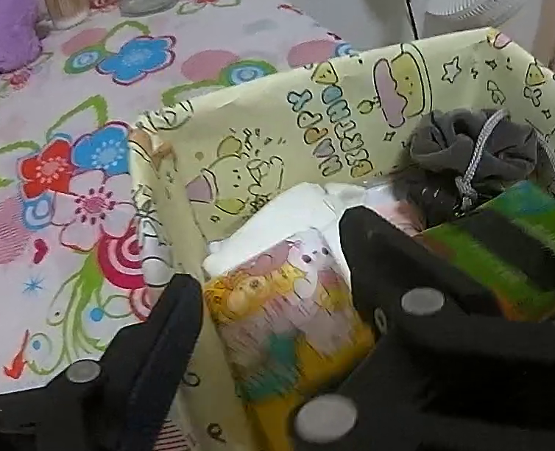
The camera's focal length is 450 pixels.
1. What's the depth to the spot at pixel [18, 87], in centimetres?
41 cm
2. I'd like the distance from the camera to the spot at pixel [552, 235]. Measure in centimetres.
14 cm
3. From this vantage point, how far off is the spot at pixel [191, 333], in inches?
4 in
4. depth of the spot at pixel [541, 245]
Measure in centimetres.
14 cm
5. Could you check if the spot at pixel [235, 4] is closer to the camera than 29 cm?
nope
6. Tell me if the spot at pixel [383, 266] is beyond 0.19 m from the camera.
nope
